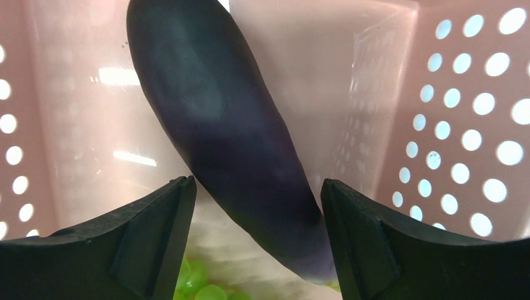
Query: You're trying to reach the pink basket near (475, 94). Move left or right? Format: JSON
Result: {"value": "right"}
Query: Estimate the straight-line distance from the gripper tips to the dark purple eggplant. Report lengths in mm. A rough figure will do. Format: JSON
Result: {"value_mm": 49}
